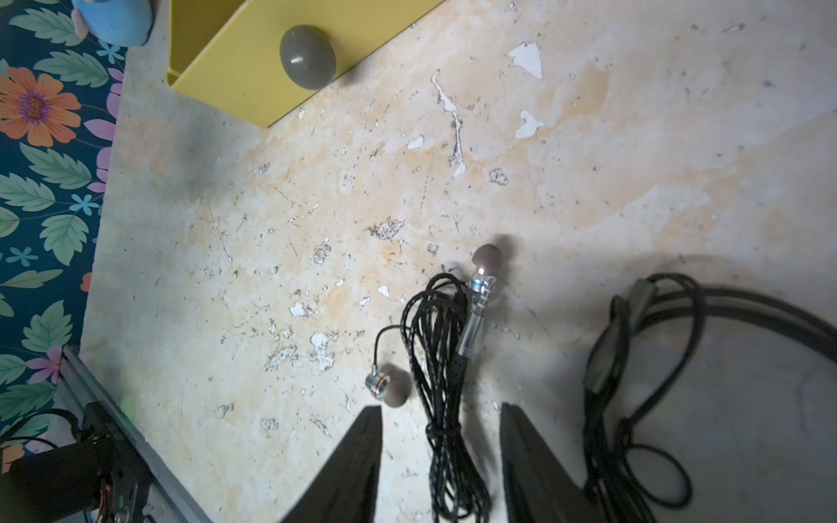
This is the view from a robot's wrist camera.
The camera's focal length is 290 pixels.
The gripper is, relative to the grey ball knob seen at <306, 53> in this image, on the right.
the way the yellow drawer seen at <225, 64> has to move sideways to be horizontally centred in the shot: right.
